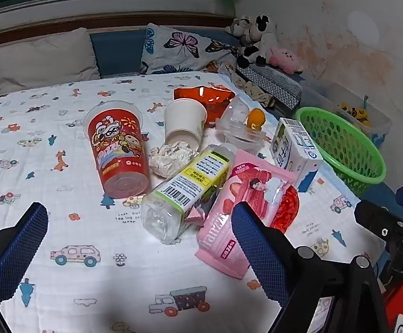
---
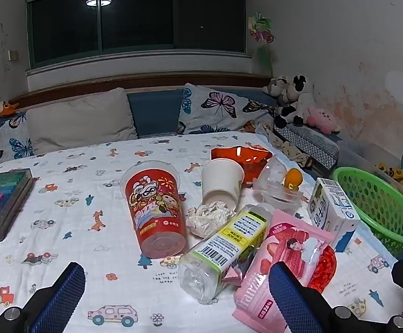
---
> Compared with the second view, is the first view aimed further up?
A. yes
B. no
B. no
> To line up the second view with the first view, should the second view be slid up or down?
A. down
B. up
B. up
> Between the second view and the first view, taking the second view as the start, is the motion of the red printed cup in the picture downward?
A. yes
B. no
B. no
